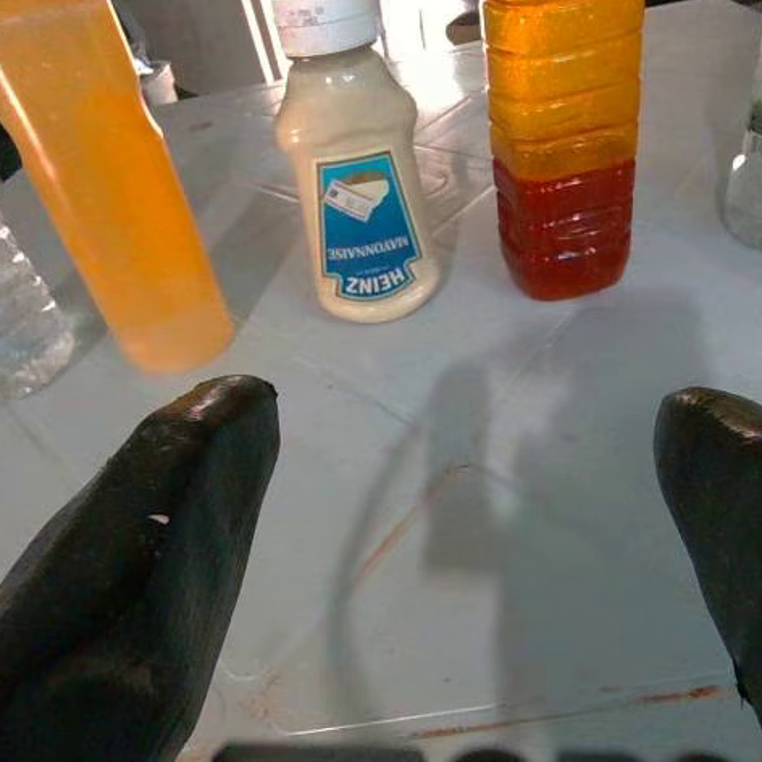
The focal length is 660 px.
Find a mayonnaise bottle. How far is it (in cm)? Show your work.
Pixel: (346, 120)
Edge pixels: (293, 162), (411, 144)
Apparent size = √((411 − 293)² + (162 − 144)²) = 119 px
Physical size ≈ 5.0 cm
Distance = focal length × physical size / apparent size = 660 × 5.0 / 119 = 27.7 cm
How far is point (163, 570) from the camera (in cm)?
6.2
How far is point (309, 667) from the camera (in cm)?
18.9
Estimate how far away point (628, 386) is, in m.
0.26
